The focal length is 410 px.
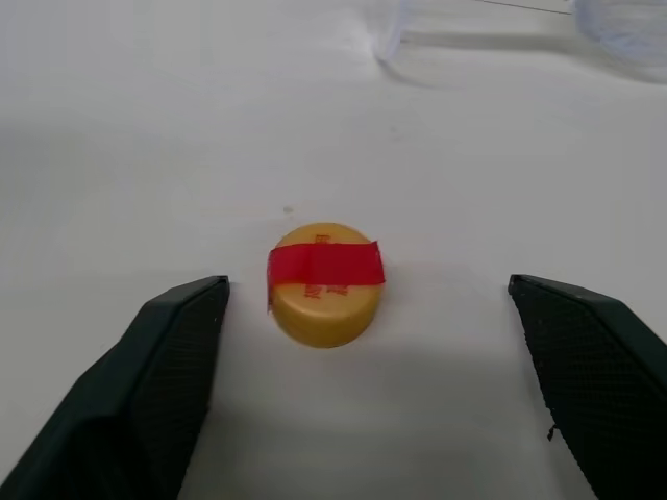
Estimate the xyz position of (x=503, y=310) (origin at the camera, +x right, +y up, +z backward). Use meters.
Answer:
(0.044, -0.016, -0.103)

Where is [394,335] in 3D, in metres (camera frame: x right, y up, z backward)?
(0.016, -0.021, -0.099)

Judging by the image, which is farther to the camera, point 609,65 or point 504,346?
point 609,65

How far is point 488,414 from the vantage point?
0.089m

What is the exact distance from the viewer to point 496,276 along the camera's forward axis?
0.355ft

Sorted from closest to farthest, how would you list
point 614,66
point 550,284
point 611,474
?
point 611,474 → point 550,284 → point 614,66

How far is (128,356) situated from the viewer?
6.2 cm

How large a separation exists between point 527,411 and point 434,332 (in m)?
0.026

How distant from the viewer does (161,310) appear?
72 mm

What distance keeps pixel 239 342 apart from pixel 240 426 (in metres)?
0.019

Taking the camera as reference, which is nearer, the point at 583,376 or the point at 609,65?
the point at 583,376

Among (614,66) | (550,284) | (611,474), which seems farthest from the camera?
(614,66)

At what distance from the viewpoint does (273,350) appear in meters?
0.096

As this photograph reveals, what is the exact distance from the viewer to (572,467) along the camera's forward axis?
0.083 metres

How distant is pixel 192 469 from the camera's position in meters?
0.080

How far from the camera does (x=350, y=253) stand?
9.5 cm

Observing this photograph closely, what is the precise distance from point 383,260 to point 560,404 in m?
0.051

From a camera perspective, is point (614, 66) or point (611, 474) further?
point (614, 66)

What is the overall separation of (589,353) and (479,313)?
3.2cm

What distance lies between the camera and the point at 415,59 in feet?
0.588

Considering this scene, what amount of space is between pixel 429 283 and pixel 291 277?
0.124ft

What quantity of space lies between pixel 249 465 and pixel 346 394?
0.025m

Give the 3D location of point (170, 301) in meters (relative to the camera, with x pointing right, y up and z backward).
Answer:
(-0.029, -0.010, -0.075)
